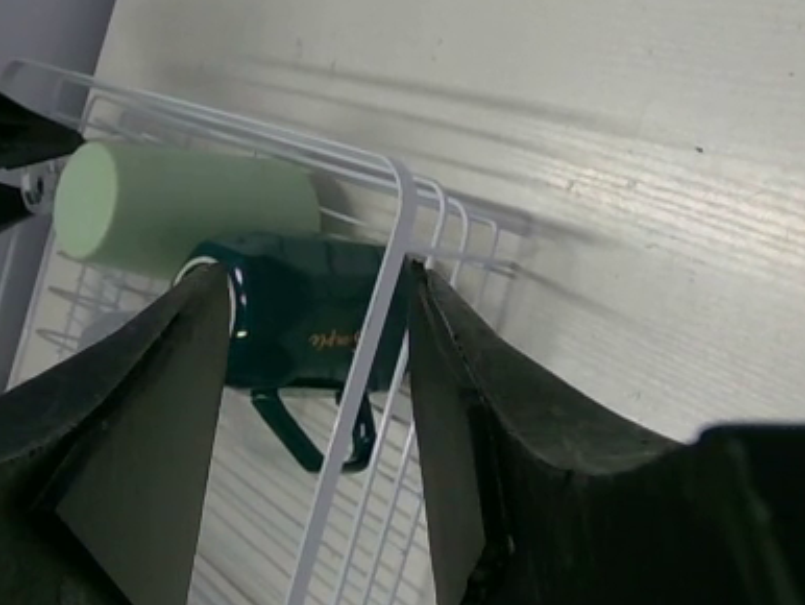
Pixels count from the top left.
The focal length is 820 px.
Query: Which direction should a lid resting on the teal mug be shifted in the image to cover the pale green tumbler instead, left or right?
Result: left
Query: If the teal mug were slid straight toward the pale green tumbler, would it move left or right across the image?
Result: left
